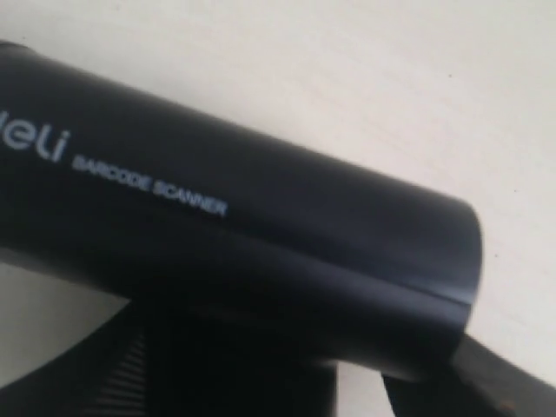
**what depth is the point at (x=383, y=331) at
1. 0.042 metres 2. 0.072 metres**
2.

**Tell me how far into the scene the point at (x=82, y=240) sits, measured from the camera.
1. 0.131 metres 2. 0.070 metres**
2.

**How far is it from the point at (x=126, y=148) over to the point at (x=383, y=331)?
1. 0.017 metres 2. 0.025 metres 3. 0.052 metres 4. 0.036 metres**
3.

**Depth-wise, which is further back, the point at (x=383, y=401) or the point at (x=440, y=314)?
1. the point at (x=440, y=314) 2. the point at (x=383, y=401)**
2.

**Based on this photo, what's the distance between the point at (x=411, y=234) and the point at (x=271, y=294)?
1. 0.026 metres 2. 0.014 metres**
1.

